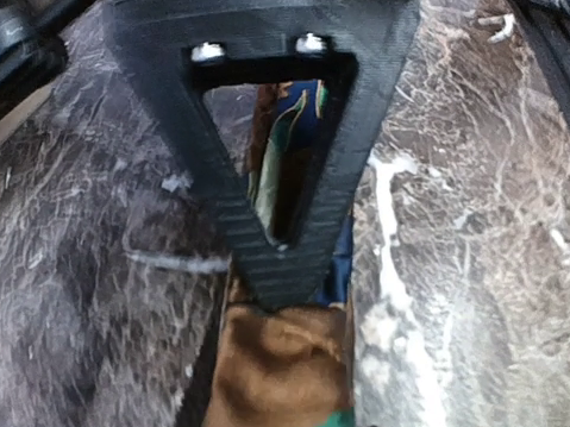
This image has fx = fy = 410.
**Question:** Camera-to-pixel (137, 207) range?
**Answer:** 13.9 cm

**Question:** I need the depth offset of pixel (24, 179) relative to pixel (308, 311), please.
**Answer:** 5.0 cm

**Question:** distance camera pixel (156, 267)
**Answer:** 12.6 cm

